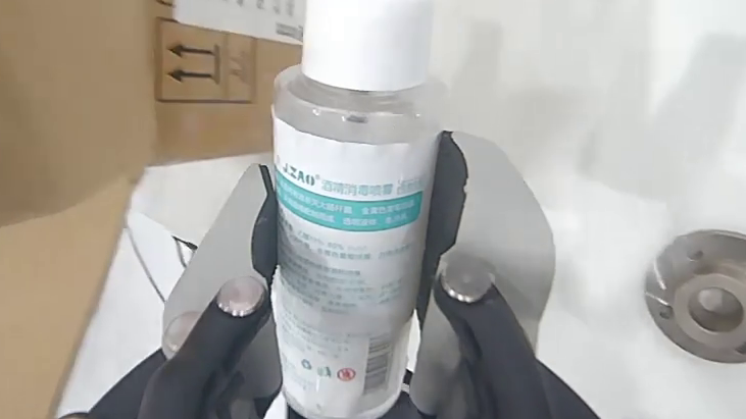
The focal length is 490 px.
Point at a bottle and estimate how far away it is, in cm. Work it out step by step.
Pixel: (356, 126)
Endpoints: (274, 114), (438, 123)
Apparent size = sqrt((438 - 274)**2 + (123 - 114)**2) = 164 px
Real size ~ 3.4 cm
Depth = focal length * real size / apparent size = 490 * 3.4 / 164 = 10.2 cm
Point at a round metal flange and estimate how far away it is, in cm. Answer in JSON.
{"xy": [718, 295], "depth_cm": 18.7}
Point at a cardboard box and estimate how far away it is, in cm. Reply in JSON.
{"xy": [20, 14], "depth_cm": 13.5}
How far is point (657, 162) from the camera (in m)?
0.213
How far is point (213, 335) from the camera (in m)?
0.079
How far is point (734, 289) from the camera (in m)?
0.180
